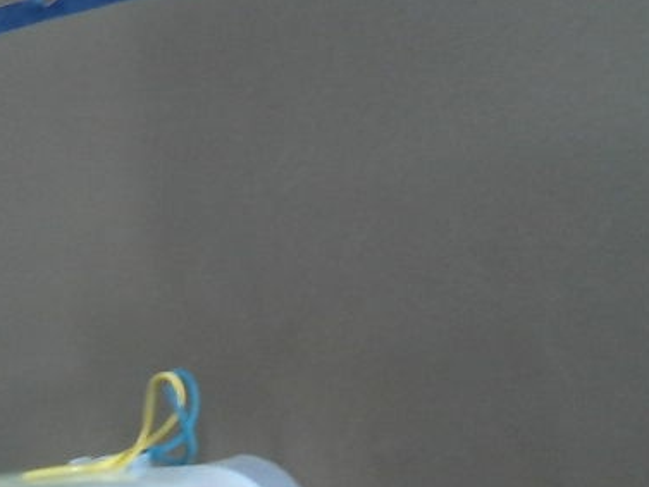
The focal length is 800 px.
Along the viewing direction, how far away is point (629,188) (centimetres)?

23.3

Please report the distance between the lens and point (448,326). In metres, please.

0.242

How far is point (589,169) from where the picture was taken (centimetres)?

23.6

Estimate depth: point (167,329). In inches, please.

10.3

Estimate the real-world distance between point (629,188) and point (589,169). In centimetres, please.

1.2

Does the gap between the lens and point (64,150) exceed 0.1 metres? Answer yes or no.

yes

